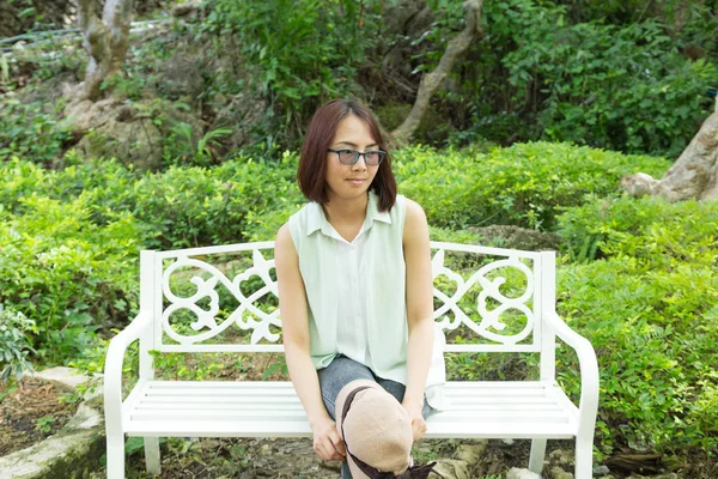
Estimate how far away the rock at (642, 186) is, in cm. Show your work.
Endpoints: (620, 184), (658, 184)
True span ≈ 27.3 cm
Span in the image = 658 - 620 = 38 px
Focal length ≈ 740 px
Depth = focal length * true span / span in the image = 740 * 27.3 / 38 = 531.6 cm
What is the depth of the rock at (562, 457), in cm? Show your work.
Endpoints: (548, 456), (573, 459)
True span ≈ 10.3 cm
Span in the image = sqrt((573 - 548)^2 + (459 - 456)^2) = 25 px
Depth = focal length * true span / span in the image = 740 * 10.3 / 25 = 304.9 cm
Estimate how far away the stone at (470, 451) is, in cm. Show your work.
Endpoints: (453, 455), (487, 441)
True span ≈ 14.6 cm
Span in the image = sqrt((487 - 453)^2 + (455 - 441)^2) = 37 px
Depth = focal length * true span / span in the image = 740 * 14.6 / 37 = 292.0 cm
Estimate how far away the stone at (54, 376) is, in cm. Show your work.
Endpoints: (26, 375), (89, 377)
True span ≈ 30.5 cm
Span in the image = sqrt((89 - 26)^2 + (377 - 375)^2) = 63 px
Depth = focal length * true span / span in the image = 740 * 30.5 / 63 = 358.3 cm
